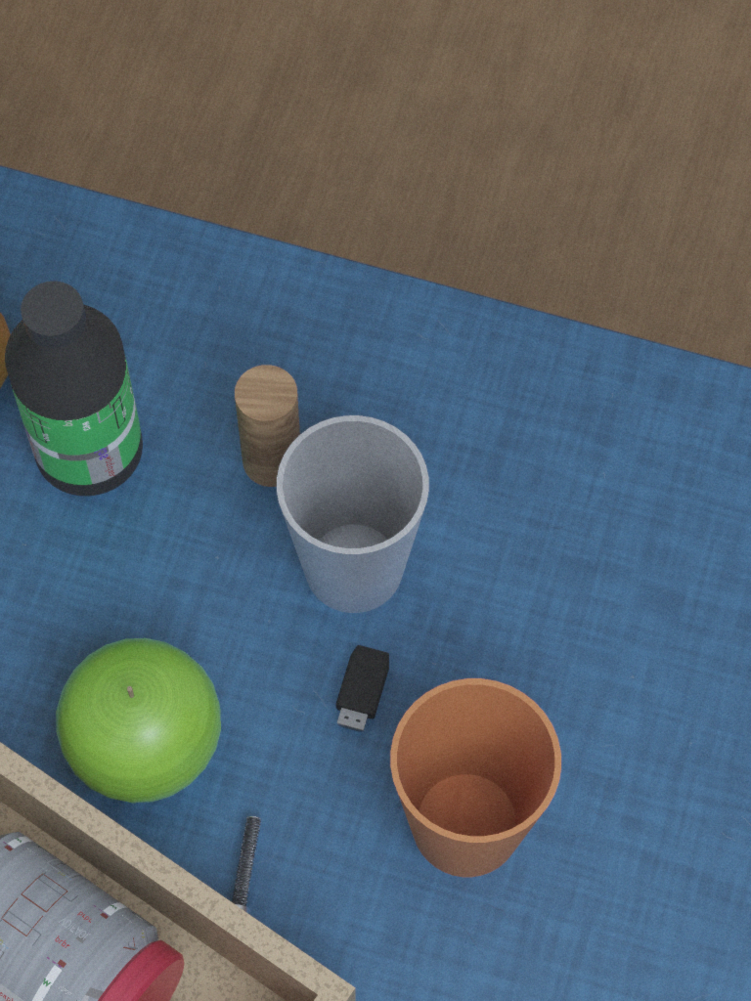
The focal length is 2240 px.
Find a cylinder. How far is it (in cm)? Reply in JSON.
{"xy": [266, 420], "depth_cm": 113.8}
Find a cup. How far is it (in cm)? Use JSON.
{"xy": [353, 507], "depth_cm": 118.3}
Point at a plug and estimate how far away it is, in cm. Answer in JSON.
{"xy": [362, 687], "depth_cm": 115.6}
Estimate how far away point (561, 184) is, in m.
2.017
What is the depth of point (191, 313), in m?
1.255
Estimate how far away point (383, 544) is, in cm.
108.2
